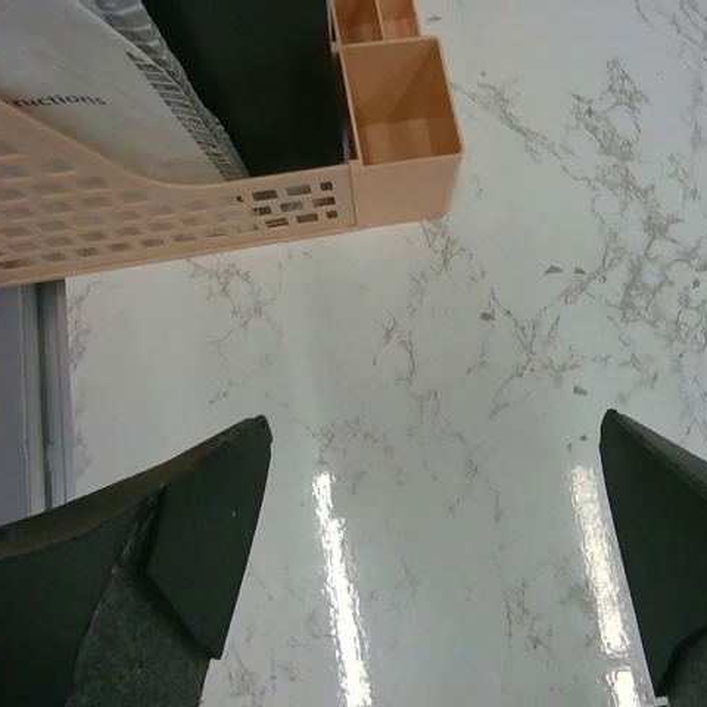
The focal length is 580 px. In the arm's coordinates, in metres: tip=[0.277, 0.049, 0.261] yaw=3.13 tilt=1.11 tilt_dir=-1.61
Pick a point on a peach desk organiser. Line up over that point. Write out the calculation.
Peach desk organiser: at (49, 209)
Where the gripper would land: (416, 464)
Offset right in the picture ~ -0.206 m
Offset up in the picture ~ 0.136 m
Picture right, in the arm's axes = (cos(yaw), sin(yaw)) = (cos(3.13), sin(3.13)) = (-1.000, 0.012)
Picture up, in the arm's axes = (-sin(yaw), cos(yaw)) = (-0.012, -1.000)
Move = offset right * picture right + offset up * picture up = -0.206 * (-1.000, 0.012) + 0.136 * (-0.012, -1.000) = (0.204, -0.138) m
Goal = tip + move = (0.277, 0.049) + (0.204, -0.138) = (0.481, -0.089) m
Length of the move = sqrt(0.204**2 + (-0.138)**2) = 0.246 m
Already lined up (within 0.02 m)? 0.246 >= 0.02, so no
